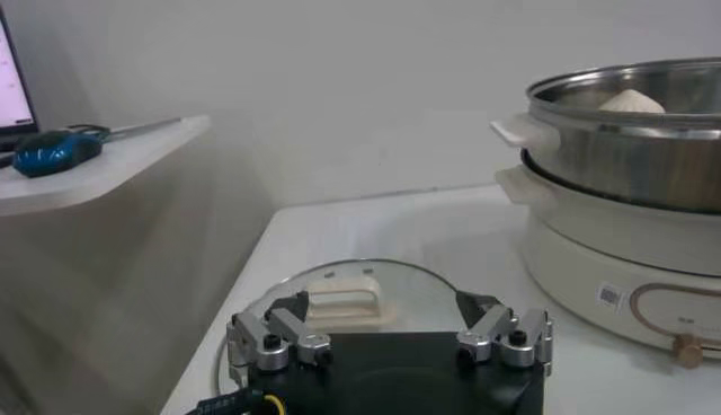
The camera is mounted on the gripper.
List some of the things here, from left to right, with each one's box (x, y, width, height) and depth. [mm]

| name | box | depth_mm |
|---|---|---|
| blue computer mouse | [12, 131, 92, 46] | 362 |
| glass pot lid | [215, 259, 251, 135] | 389 |
| metal steamer pot | [491, 58, 230, 156] | 263 |
| white electric cooker | [496, 159, 225, 209] | 304 |

